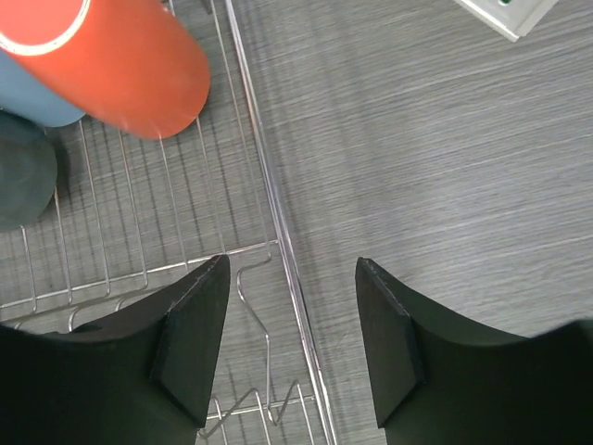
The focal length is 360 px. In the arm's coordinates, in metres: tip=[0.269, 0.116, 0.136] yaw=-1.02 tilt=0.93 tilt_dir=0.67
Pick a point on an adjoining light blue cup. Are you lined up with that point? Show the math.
Adjoining light blue cup: at (25, 97)
Spot straight below the gripper: (319, 254)
Error right in the image: about -0.169 m
Error up in the image: about 0.093 m
Image right, in the arm's axes = (cos(yaw), sin(yaw)) = (cos(-1.02), sin(-1.02)) = (0.523, -0.852)
Image up, in the arm's axes = (-sin(yaw), cos(yaw)) = (0.852, 0.523)
Move = error right * image right + error up * image up = -0.169 * (0.523, -0.852) + 0.093 * (0.852, 0.523) = (-0.009, 0.193) m
New position = tip + move = (0.269, 0.116) + (-0.009, 0.193) = (0.260, 0.309) m
Distance to move = sqrt((-0.009)^2 + 0.193^2) = 0.193 m
Lined up (within 0.02 m)? 0.193 >= 0.02, so no
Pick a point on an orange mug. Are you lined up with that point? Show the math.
Orange mug: at (120, 59)
Spot straight below the gripper: (319, 254)
Error right in the image: about -0.084 m
Error up in the image: about 0.095 m
Image right, in the arm's axes = (cos(yaw), sin(yaw)) = (cos(-1.02), sin(-1.02)) = (0.523, -0.852)
Image up, in the arm's axes = (-sin(yaw), cos(yaw)) = (0.852, 0.523)
Move = error right * image right + error up * image up = -0.084 * (0.523, -0.852) + 0.095 * (0.852, 0.523) = (0.037, 0.121) m
New position = tip + move = (0.269, 0.116) + (0.037, 0.121) = (0.306, 0.237) m
Distance to move = sqrt(0.037^2 + 0.121^2) = 0.127 m
Lined up (within 0.02 m)? 0.127 >= 0.02, so no
